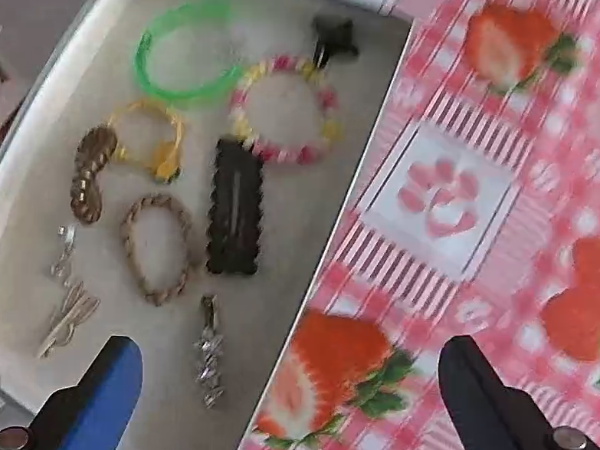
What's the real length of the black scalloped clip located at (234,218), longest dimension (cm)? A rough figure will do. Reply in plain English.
At its longest, the black scalloped clip located at (234,218) measures roughly 8 centimetres.
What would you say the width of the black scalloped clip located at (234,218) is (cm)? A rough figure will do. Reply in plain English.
To grasp the black scalloped clip located at (234,218), the gripper must open about 3 centimetres.
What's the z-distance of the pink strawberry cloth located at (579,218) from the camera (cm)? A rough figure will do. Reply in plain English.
The distance from the camera to the pink strawberry cloth located at (579,218) is 25 centimetres.
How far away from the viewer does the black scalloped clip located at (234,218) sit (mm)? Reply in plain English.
From where the picture was taken, the black scalloped clip located at (234,218) is about 258 millimetres away.
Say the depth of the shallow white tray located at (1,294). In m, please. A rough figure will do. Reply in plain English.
In this image, the depth of the shallow white tray located at (1,294) is roughly 0.27 metres.
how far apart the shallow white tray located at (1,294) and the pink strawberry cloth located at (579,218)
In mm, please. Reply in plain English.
distance from the shallow white tray located at (1,294) to the pink strawberry cloth located at (579,218) is roughly 372 millimetres
